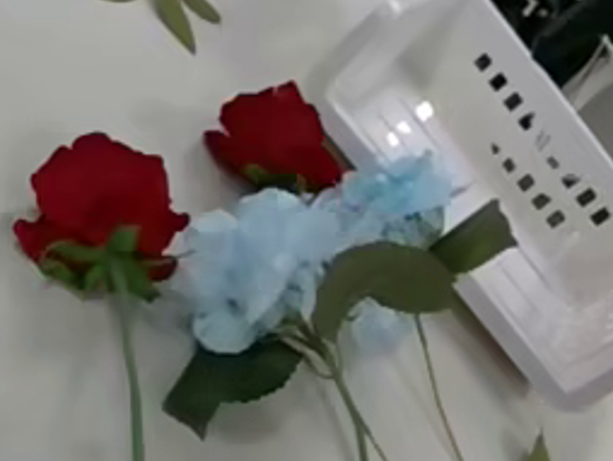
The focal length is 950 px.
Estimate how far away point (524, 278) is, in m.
0.95
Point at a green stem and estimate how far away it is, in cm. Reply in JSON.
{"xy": [423, 341], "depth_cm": 74.6}
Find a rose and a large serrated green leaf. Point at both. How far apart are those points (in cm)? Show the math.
Rose: pixel (85, 191), depth ≈ 49.2 cm
Large serrated green leaf: pixel (397, 276), depth ≈ 50.4 cm
Difference in the image plane ≈ 16.8 cm
Depth difference = 50.4 - 49.2 = 1.2 cm
Straight-line distance = sqrt(difference in the image plane^2 + depth difference^2) = sqrt(16.8^2 + 1.2^2) = 16.8 cm
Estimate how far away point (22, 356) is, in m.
0.47
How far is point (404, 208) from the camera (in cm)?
52.8
